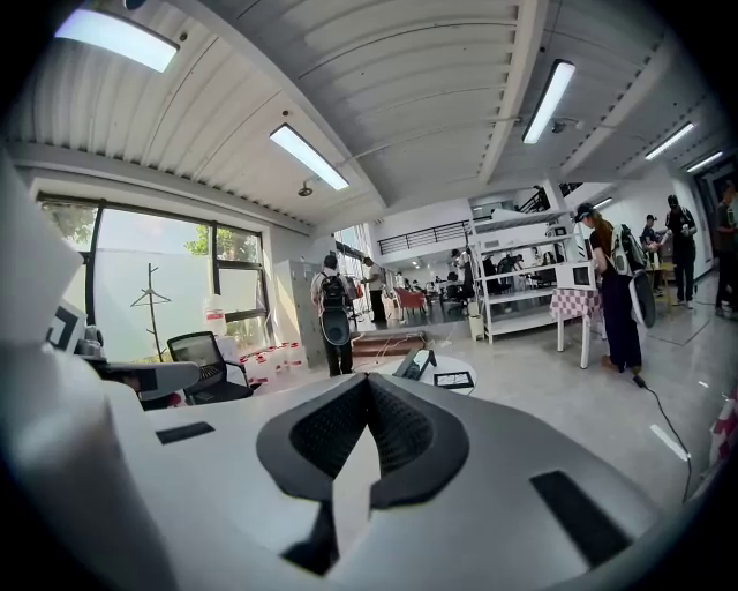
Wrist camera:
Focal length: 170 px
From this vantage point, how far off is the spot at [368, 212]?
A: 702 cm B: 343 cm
B: 343 cm
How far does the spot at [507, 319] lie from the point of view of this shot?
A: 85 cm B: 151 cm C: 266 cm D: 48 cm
C: 266 cm
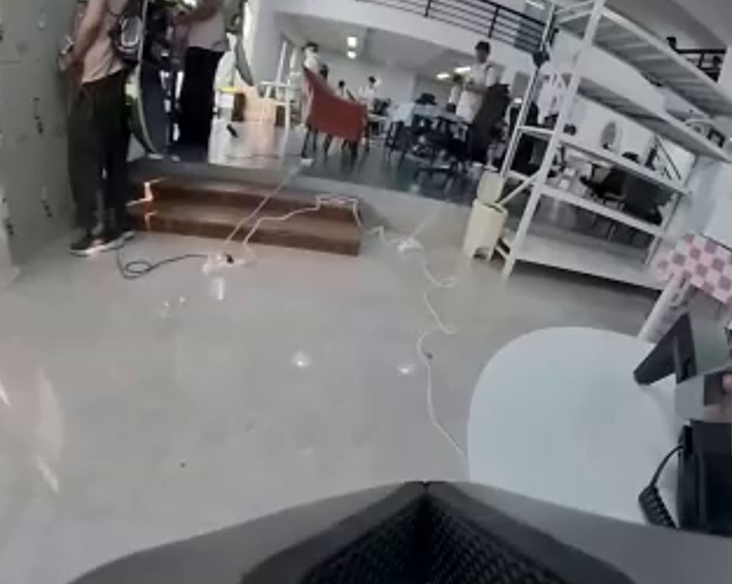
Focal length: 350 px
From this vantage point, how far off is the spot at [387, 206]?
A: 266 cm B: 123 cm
A: 266 cm
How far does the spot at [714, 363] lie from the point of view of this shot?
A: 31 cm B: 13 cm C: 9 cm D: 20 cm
D: 20 cm
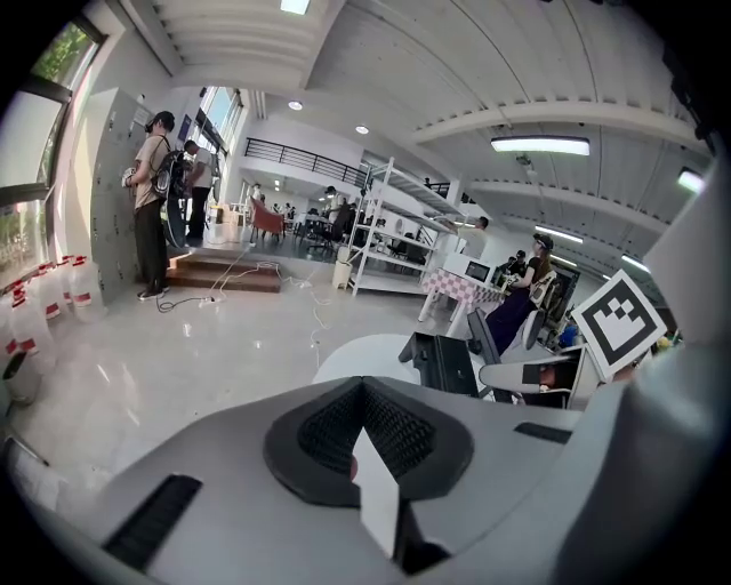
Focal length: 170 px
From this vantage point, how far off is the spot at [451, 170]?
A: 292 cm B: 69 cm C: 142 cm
A: 292 cm
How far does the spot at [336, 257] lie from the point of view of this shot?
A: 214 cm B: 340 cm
B: 340 cm
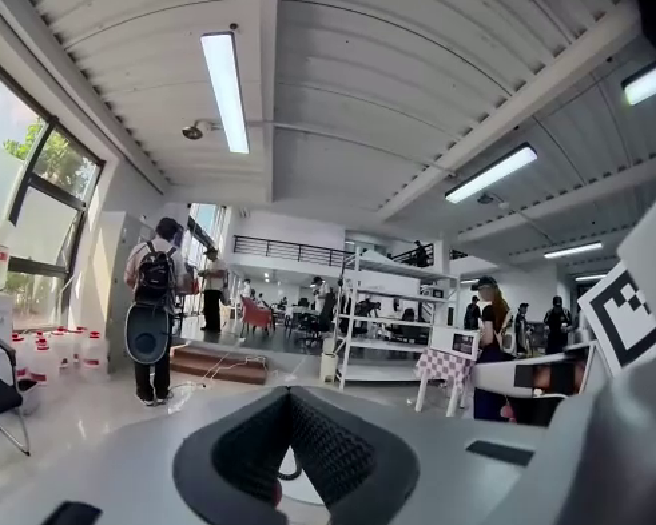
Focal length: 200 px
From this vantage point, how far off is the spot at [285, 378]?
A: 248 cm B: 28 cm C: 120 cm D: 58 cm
A: 248 cm
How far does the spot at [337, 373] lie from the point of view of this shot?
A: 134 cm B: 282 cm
B: 282 cm
